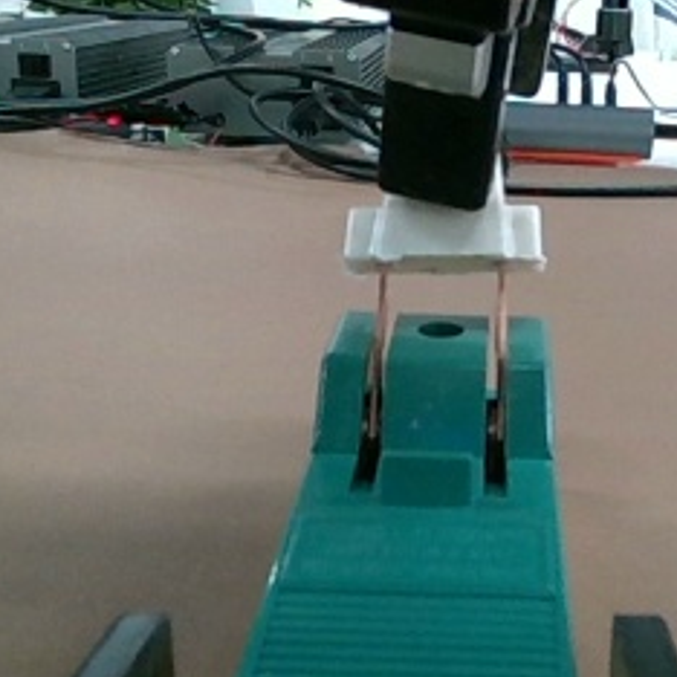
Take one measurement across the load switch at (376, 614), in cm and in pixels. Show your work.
Real size: about 4.2 cm
Endpoints: (258, 614), (571, 614)
Size in the image = 571 - 258 = 313 px
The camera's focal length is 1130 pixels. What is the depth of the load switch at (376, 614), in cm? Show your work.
Distance = focal length * real size / size in the image = 1130 * 4.2 / 313 = 15.2 cm
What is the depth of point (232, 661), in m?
0.19
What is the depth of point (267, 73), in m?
0.66
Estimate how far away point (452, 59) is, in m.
0.19
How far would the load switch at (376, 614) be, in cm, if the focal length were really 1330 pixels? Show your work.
Distance = focal length * real size / size in the image = 1330 * 4.2 / 313 = 17.8 cm
